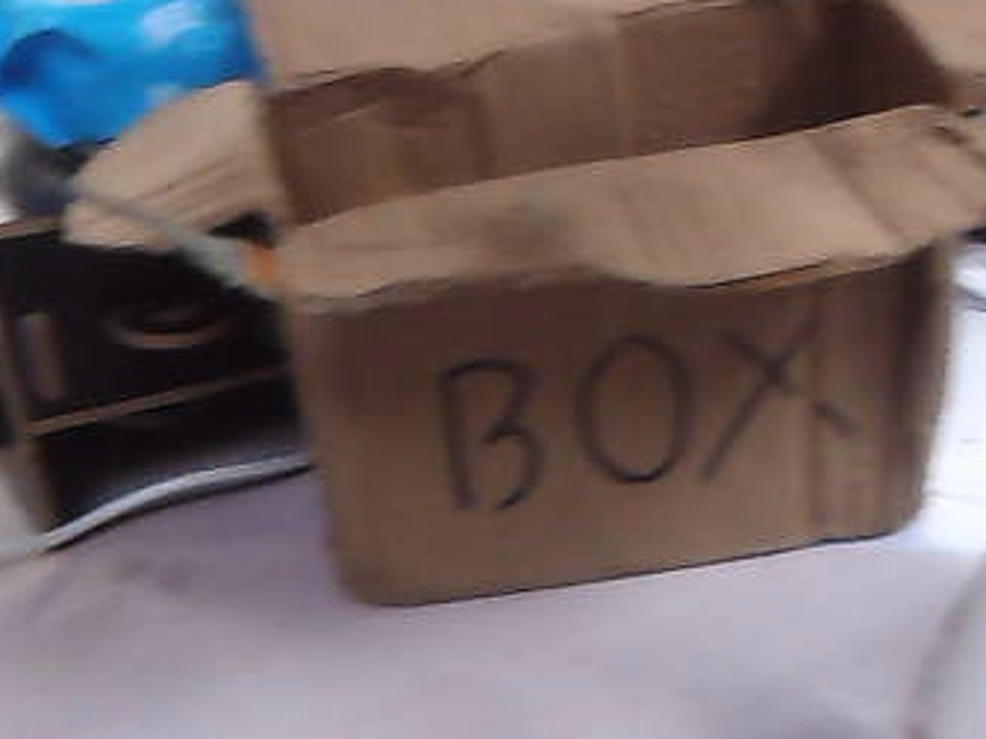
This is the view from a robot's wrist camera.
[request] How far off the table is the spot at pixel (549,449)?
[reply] 1.8 inches
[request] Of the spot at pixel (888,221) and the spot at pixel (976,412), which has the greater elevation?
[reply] the spot at pixel (888,221)
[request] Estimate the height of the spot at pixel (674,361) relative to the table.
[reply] 2.7 inches
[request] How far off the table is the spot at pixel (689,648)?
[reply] 0.0 inches
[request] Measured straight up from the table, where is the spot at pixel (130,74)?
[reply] 5.4 inches
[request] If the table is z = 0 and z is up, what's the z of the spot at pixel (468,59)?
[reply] 5.3 inches
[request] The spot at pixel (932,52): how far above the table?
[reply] 5.6 inches
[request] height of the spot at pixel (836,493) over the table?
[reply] 0.7 inches
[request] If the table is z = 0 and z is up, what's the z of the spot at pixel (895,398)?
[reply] 1.9 inches
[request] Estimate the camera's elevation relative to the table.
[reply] 8.8 inches
